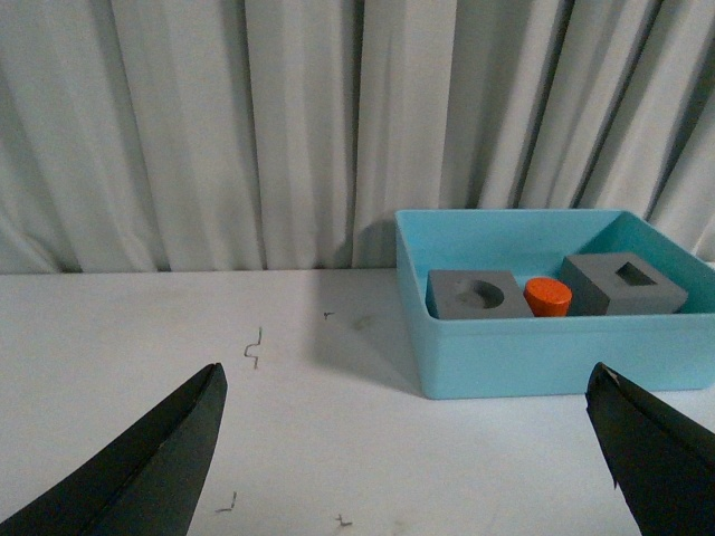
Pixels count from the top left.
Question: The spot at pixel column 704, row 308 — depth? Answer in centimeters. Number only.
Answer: 46.1

